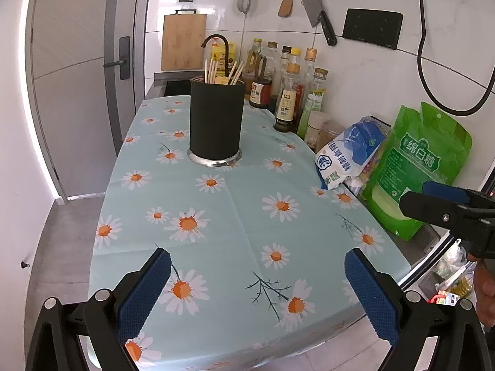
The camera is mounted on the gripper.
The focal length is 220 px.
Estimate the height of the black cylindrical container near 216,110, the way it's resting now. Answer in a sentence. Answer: It's 6.0 in tall.
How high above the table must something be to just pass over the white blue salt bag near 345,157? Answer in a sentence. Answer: It reaches 5.0 in.
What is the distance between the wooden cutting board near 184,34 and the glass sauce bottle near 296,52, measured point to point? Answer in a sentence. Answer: They're about 32.9 in apart.
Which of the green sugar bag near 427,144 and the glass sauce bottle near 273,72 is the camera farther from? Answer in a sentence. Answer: The glass sauce bottle is the more distant one.
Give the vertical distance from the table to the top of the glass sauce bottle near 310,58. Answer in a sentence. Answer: Its top is 9.7 in up.
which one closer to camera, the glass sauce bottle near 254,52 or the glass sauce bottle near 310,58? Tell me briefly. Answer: Going with the glass sauce bottle near 310,58.
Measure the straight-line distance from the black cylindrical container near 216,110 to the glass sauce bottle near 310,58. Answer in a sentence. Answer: It's about 13.5 in.
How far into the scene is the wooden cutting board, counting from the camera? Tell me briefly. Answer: 37.7 in, roughly.
